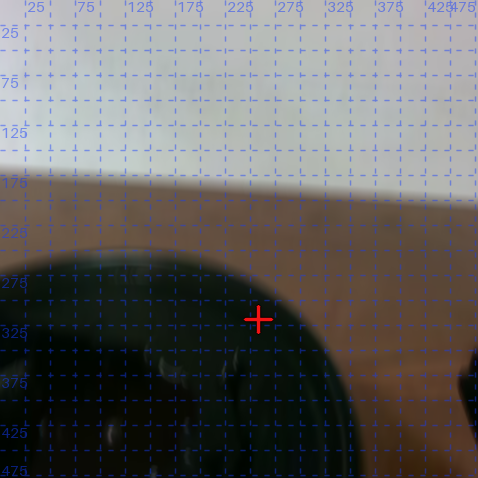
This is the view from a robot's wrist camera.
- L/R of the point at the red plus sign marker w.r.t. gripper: right
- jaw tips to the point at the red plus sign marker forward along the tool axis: 9 in
